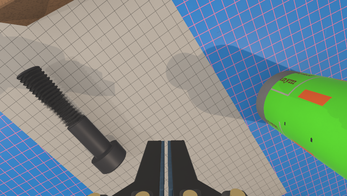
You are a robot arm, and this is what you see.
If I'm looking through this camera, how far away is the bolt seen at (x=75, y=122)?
Approximately 15.8 cm.
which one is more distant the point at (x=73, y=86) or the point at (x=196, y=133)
The point at (x=196, y=133).
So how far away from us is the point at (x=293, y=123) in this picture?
Approximately 14.0 cm.
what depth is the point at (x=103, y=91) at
Approximately 17.4 cm.
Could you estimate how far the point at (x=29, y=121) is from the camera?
Approximately 17.7 cm.
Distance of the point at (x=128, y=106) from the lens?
Approximately 18.1 cm.
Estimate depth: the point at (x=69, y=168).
Approximately 19.7 cm.
